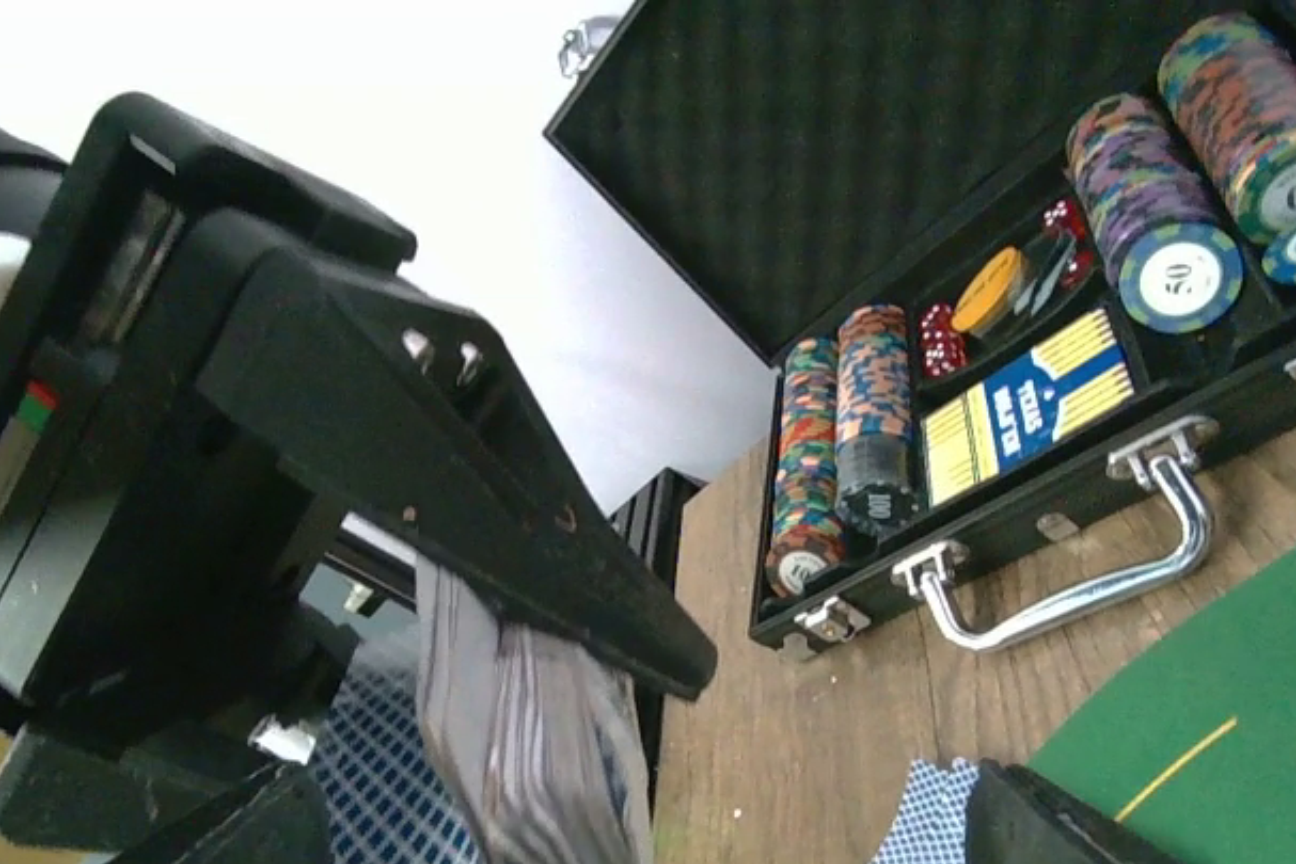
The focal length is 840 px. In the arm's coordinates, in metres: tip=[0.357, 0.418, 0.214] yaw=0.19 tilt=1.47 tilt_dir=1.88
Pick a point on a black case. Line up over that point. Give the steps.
Black case: pixel (823, 158)
Spot straight below the gripper: (650, 812)
Offset right in the picture ~ 0.050 m
Offset up in the picture ~ 0.436 m
Picture right, in the arm's axes = (cos(yaw), sin(yaw)) = (cos(0.19), sin(0.19)) = (0.982, 0.189)
Picture up, in the arm's axes = (-sin(yaw), cos(yaw)) = (-0.189, 0.982)
Move = offset right * picture right + offset up * picture up = 0.050 * (0.982, 0.189) + 0.436 * (-0.189, 0.982) = (-0.033, 0.438) m
Target = tip + move = (0.357, 0.418) + (-0.033, 0.438) = (0.324, 0.856) m
Length of the move = sqrt((-0.033)**2 + 0.438**2) = 0.439 m
Lined up before the move (within 0.02 m)? 0.439 >= 0.02, so no
